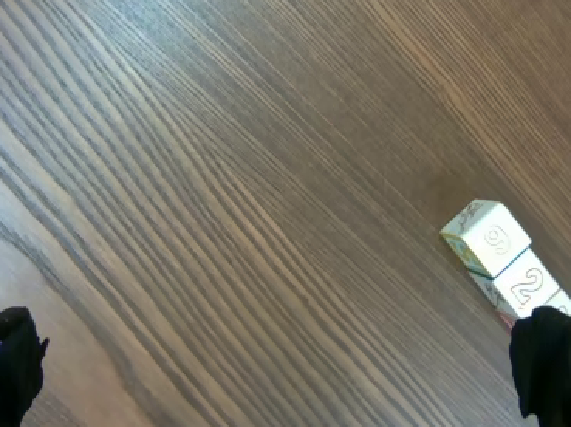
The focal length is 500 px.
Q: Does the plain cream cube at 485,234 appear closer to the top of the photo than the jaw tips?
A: yes
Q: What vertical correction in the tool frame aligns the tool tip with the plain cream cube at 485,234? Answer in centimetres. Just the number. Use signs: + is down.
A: 8.4
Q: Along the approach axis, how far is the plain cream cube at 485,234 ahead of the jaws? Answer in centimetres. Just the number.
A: 15.3
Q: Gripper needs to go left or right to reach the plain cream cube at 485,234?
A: right
